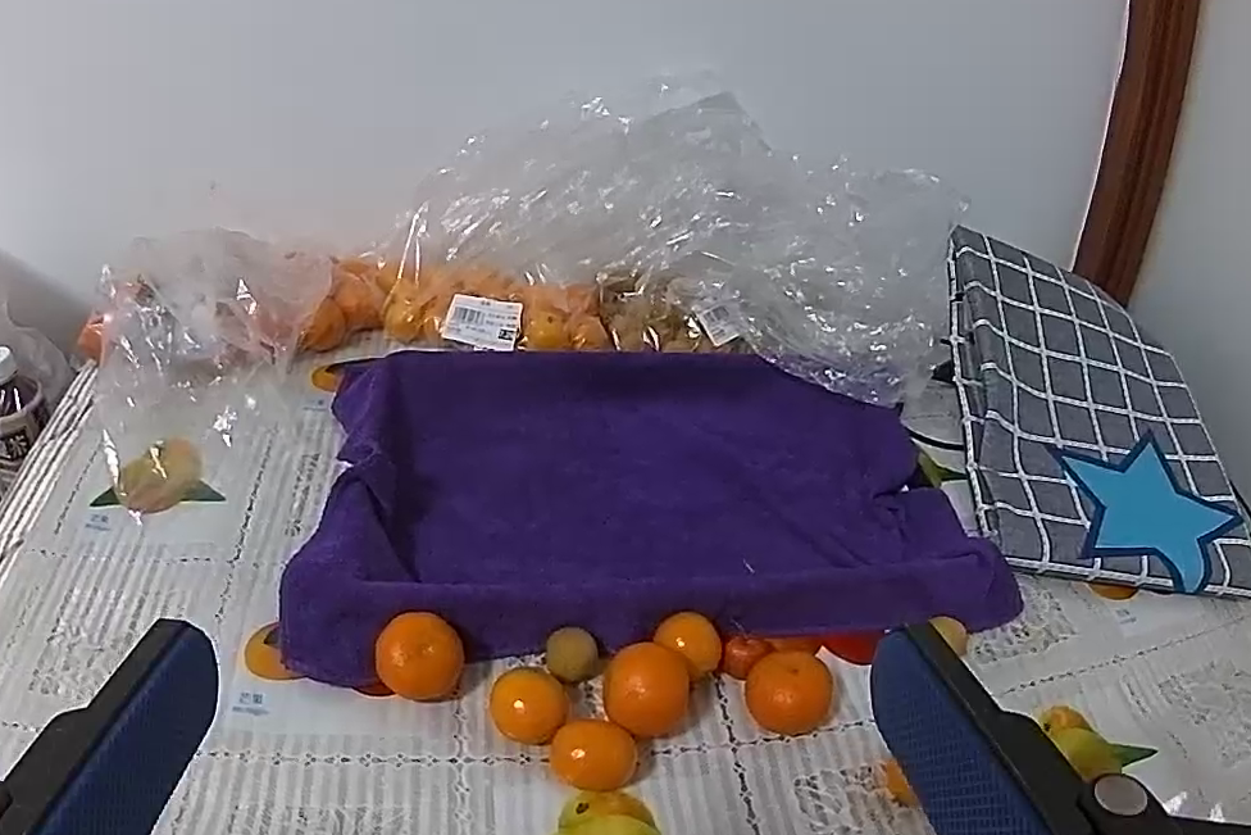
(1) If the photo were a map with north at the top, would the orange at (419, 654) be south of the blue star?
A. yes B. no
Solution: A. yes
(2) Seen from the reverse side of a transparent slide of this photo, which side of the orange at (419, 654) is the blue star on: right or left?
A. left B. right
Solution: A. left
(3) Suppose the orange at (419, 654) and the blue star swapped spots. In the image, which side of the blue star would the orange at (419, 654) then be on: left or right?
A. right B. left
Solution: A. right
